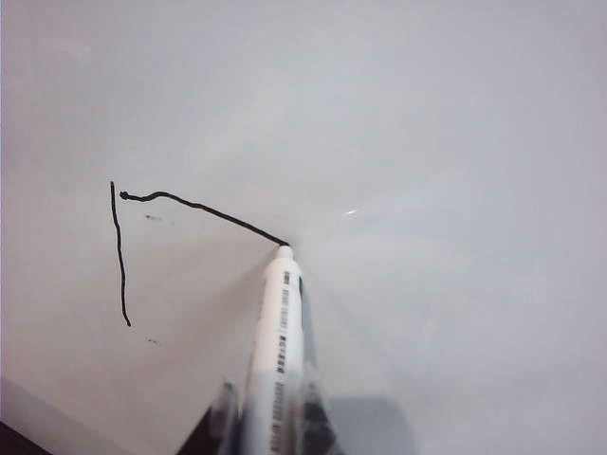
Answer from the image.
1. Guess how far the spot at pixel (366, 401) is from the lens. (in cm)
Estimated at 19.7 cm.
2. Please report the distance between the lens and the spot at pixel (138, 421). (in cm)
It's 28.9 cm away.
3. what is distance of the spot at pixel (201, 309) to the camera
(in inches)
8.8 in, roughly.
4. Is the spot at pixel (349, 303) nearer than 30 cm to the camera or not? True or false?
true
